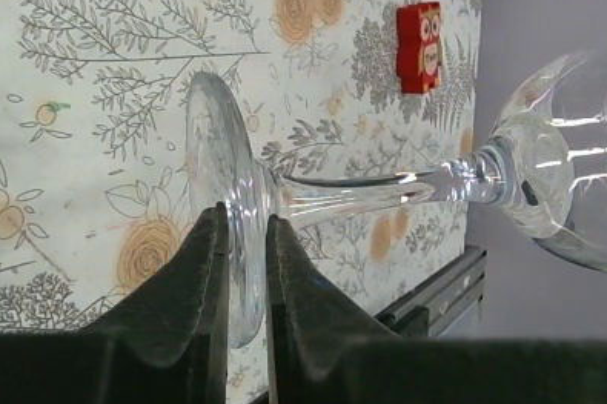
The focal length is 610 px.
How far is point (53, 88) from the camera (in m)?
0.23
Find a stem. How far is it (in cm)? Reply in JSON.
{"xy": [471, 186], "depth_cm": 16.9}
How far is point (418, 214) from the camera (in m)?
0.55
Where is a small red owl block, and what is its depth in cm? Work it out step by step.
Pixel: (418, 20)
Endpoints: (418, 3), (418, 94)
Size in the image = 94 − 3 = 91 px
Actual size ≈ 7.1 cm
Distance from the camera = focal length × actual size ÷ size in the image = 610 × 7.1 ÷ 91 = 47.6 cm
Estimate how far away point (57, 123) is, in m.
0.23
